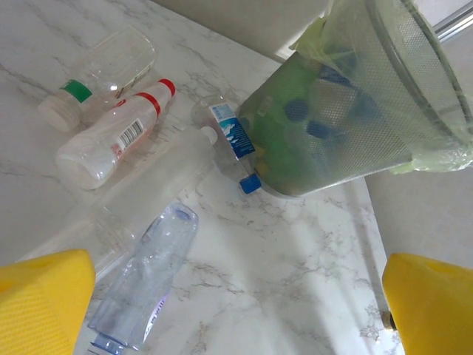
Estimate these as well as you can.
Operator: If a right-to-left scan line sweeps across the photo, does it pass the gripper before or after the green-capped bottle at column 103, row 70?
Robot: Before
Operator: Of two statements, 'the red-capped bottle at column 111, row 144 is left of the centre' and 'the red-capped bottle at column 111, row 144 is right of the centre', which is true, the first or the second?
Robot: The first
Operator: Pulling a blind down over this picture from the top, which disappears first: the bluish bottle at column 144, row 277 or the green-capped bottle at column 103, row 70?
Robot: The green-capped bottle
Operator: If I widen the canvas only on the side opposite where the green-capped bottle at column 103, row 70 lies relative to the gripper, do I extend the right or left edge?
Robot: Right
Operator: If you slide a sheet of paper up over the printed photo from its bottom edge, which of the bluish bottle at column 144, row 277 or the green-capped bottle at column 103, row 70 gets hidden first?
Robot: The bluish bottle
